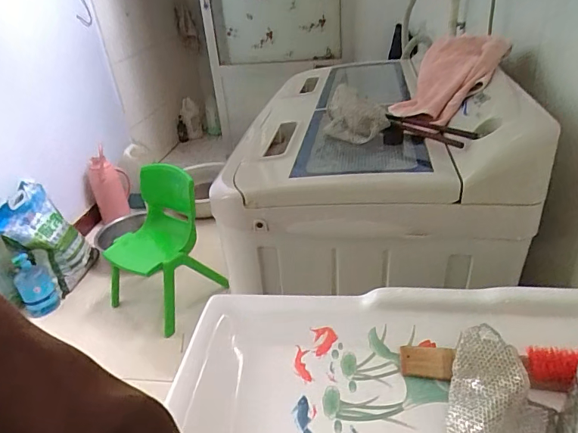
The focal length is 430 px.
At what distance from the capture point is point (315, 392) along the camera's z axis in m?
0.41

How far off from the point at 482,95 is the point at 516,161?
0.18 m

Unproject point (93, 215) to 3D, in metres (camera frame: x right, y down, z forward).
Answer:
(-1.194, -0.007, 2.606)

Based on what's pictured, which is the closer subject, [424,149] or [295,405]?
[295,405]

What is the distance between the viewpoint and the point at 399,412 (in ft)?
1.27

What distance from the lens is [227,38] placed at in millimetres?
2448

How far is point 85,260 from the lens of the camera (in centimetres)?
203.5

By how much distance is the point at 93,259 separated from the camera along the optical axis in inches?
80.05

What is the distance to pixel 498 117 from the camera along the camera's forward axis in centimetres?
53.7

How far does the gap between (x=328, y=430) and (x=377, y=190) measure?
0.28 m

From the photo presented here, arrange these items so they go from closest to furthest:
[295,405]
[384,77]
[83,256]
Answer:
[295,405] → [384,77] → [83,256]

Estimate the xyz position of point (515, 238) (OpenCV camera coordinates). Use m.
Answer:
(0.278, 0.026, 0.523)

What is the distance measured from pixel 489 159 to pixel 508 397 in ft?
0.88

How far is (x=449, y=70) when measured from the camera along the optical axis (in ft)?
2.27

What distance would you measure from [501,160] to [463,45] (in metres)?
0.30

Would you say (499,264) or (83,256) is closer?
(499,264)

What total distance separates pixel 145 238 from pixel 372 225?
1363 mm

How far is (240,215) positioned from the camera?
59.4 cm

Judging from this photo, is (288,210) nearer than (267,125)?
Yes

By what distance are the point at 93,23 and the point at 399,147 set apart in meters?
2.32

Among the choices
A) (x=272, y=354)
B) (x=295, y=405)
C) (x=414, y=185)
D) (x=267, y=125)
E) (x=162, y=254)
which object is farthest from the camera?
(x=162, y=254)

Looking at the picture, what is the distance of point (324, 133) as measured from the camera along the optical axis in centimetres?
69.8

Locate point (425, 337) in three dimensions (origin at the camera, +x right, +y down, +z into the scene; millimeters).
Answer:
(143, 127, 446)
